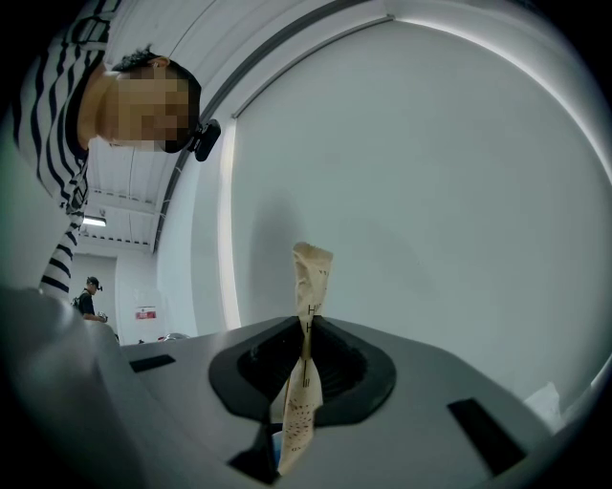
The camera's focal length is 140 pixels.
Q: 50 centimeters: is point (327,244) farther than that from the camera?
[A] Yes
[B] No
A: [B]
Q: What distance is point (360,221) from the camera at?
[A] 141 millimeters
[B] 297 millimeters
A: [B]
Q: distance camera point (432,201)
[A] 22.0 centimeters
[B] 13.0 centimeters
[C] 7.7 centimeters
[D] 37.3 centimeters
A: [A]
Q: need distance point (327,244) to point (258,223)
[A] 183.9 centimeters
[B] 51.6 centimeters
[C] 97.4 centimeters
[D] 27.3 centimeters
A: [D]
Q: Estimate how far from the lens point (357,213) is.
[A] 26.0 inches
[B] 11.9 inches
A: [B]
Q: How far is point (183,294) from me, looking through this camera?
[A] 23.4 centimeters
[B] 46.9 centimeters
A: [B]
